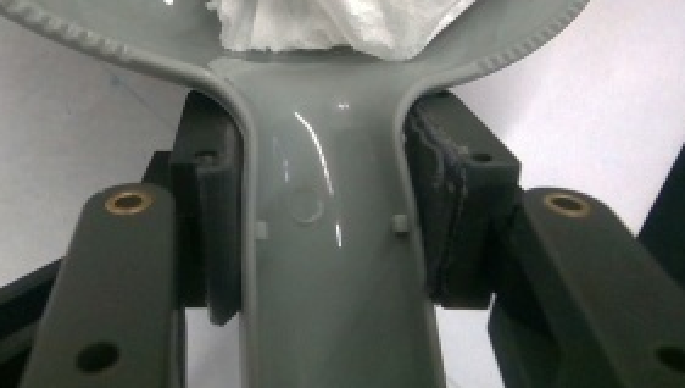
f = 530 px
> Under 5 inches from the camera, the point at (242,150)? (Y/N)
Y.
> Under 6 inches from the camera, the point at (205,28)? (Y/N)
Y.
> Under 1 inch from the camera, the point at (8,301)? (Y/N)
N.
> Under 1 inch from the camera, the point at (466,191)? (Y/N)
N.
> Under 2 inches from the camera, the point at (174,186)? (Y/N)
N.
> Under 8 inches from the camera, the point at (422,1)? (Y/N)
Y.
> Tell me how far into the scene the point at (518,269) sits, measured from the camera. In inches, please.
3.0 inches.
